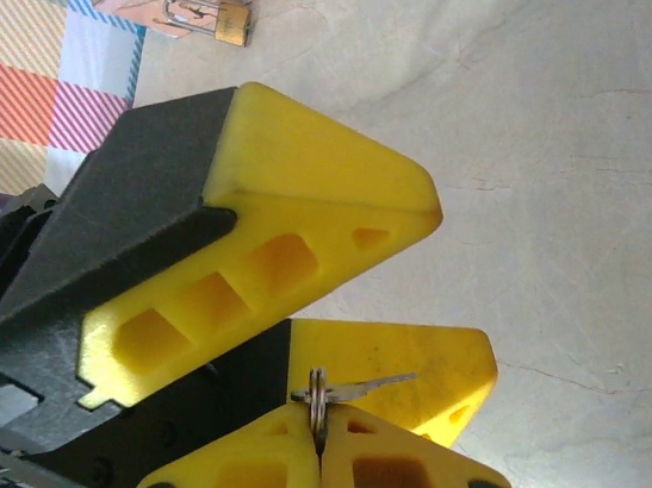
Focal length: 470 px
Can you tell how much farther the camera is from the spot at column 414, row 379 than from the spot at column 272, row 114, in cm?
Approx. 3.8 cm.
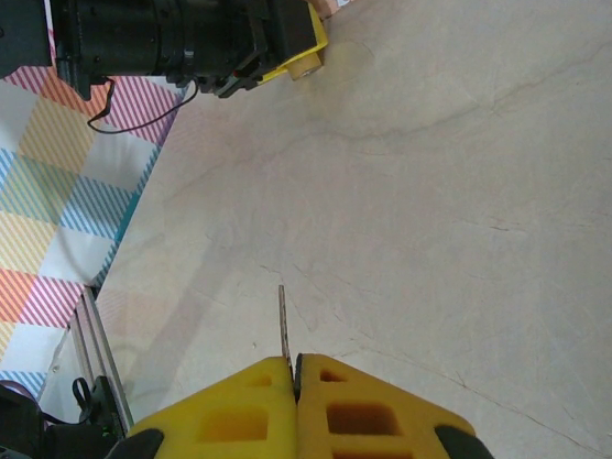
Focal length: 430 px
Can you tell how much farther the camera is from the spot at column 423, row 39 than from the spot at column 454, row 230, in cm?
Approx. 5.6 cm.
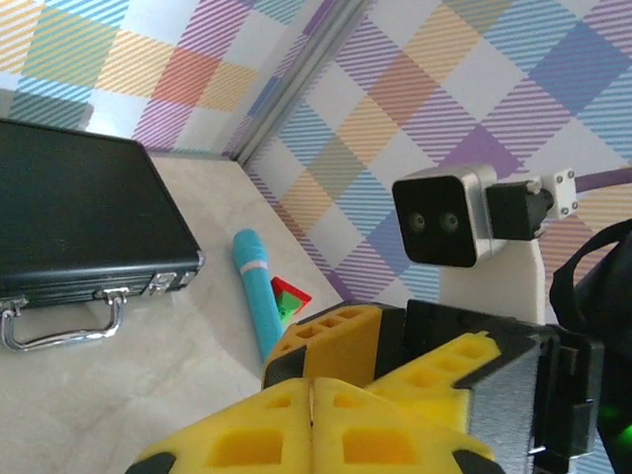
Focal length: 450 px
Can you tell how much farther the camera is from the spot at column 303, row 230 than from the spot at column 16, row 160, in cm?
Approx. 43.3 cm.
